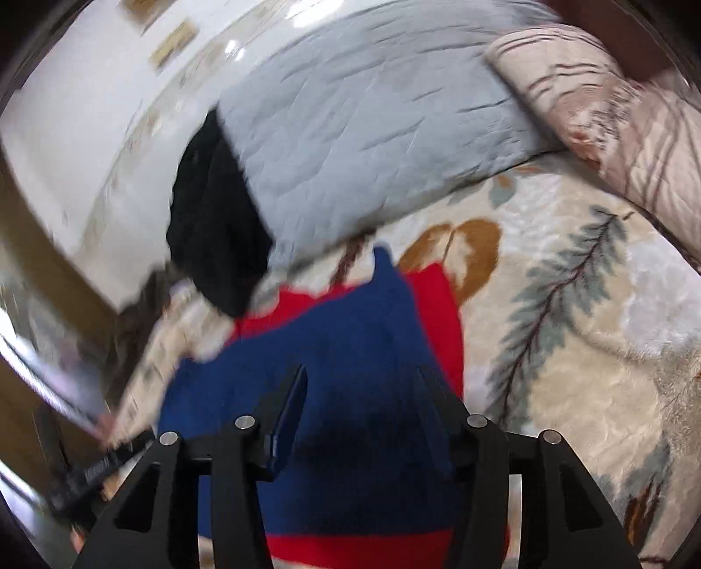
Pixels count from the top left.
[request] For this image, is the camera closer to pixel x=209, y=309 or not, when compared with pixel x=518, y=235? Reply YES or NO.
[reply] NO
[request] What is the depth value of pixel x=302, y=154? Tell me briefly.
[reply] Depth: 31.7 cm.
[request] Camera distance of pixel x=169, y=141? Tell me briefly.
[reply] Looks like 95.7 cm.
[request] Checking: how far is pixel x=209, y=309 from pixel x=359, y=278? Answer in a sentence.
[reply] It comes to 38.0 cm.
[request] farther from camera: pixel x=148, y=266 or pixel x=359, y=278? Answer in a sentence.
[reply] That would be pixel x=148, y=266.
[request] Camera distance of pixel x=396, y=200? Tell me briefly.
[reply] Estimated at 31.8 cm.
